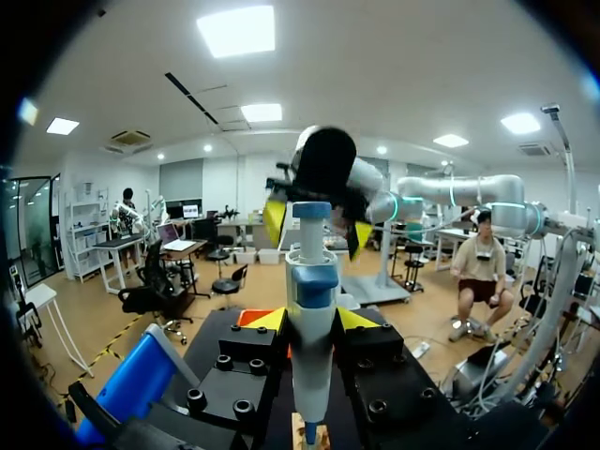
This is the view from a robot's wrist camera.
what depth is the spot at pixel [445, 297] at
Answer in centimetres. around 222 centimetres
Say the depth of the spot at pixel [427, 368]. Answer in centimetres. around 109 centimetres
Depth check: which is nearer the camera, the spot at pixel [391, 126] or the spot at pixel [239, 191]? the spot at pixel [391, 126]
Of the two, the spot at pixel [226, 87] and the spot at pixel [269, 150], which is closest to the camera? the spot at pixel [226, 87]
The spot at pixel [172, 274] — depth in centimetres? around 212 centimetres
